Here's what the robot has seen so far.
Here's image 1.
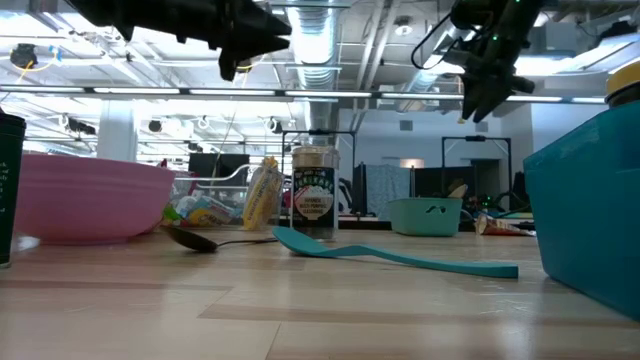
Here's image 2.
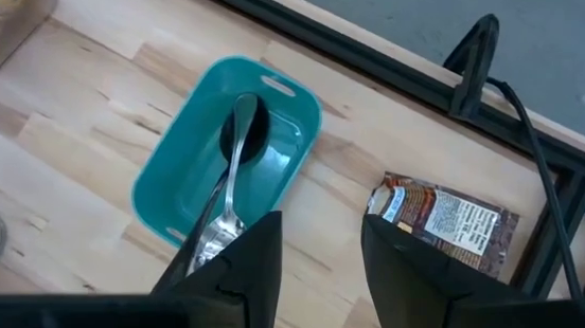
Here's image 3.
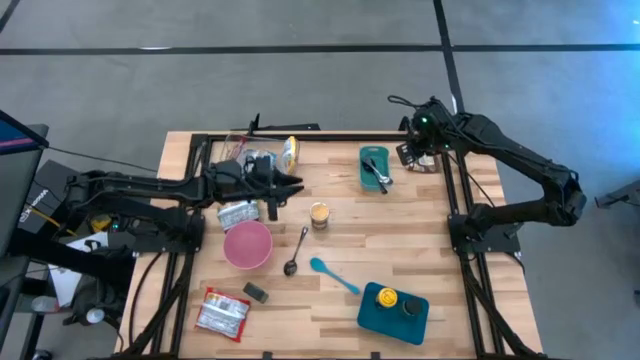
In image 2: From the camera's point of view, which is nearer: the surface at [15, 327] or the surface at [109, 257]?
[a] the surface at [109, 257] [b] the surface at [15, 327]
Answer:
b
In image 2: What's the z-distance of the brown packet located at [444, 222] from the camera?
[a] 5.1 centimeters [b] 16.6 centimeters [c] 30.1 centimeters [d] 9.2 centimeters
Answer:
c
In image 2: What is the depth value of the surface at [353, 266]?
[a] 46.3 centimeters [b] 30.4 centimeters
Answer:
b
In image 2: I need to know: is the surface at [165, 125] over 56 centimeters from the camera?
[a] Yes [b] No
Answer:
b
